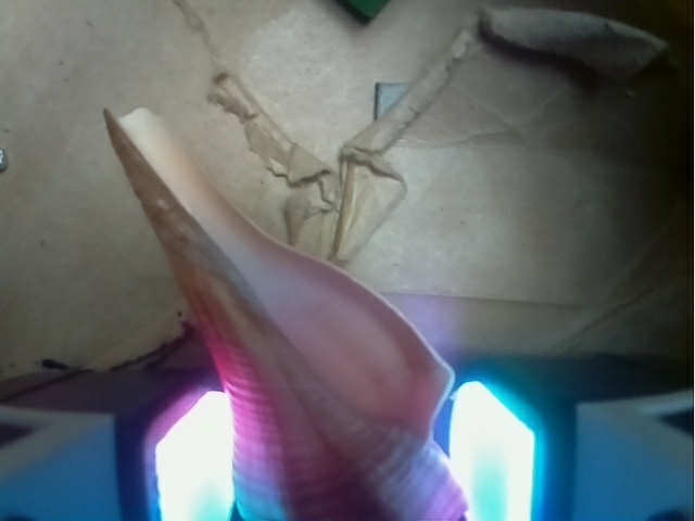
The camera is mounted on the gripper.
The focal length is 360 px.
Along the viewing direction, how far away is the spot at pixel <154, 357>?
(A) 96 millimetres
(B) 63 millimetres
(B) 63 millimetres

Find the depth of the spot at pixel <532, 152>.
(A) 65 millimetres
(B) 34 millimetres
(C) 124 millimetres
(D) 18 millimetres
(A) 65 millimetres

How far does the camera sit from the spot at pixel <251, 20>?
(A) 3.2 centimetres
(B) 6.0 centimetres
(B) 6.0 centimetres

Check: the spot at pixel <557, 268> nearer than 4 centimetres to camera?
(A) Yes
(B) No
(B) No

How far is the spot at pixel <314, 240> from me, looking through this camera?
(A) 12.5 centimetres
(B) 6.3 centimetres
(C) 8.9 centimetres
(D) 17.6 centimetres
(B) 6.3 centimetres

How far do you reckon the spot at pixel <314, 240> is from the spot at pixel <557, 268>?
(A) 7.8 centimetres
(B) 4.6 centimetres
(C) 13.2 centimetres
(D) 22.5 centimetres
(B) 4.6 centimetres

